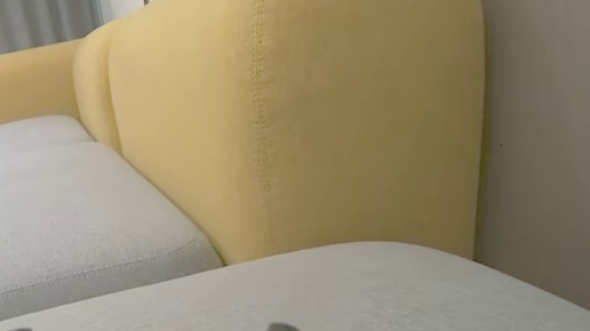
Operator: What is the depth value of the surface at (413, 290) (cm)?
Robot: 46 centimeters
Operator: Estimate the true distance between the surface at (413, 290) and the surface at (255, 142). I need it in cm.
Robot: 29 centimeters
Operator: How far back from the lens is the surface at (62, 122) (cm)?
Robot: 236 centimeters
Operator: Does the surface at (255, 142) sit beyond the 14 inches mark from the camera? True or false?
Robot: True
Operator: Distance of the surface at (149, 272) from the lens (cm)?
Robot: 70 centimeters
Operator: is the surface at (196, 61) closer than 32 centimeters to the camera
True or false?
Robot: False
